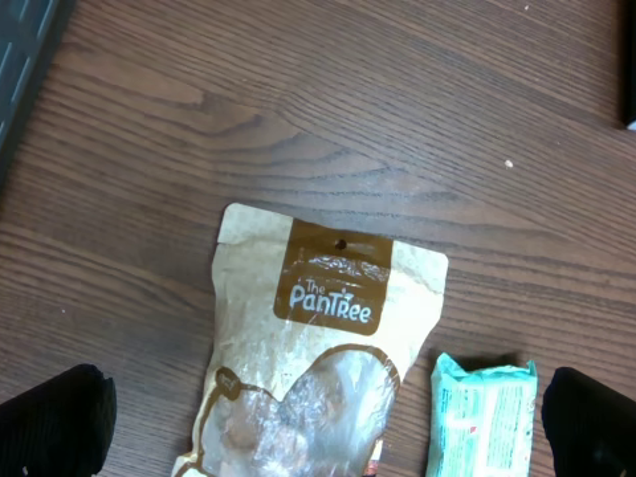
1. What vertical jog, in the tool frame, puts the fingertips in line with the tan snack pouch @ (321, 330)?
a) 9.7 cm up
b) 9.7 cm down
b
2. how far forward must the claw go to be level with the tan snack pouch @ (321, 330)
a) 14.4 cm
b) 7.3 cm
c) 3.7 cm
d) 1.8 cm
a
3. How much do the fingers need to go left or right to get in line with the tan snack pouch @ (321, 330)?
0.4 cm to the right
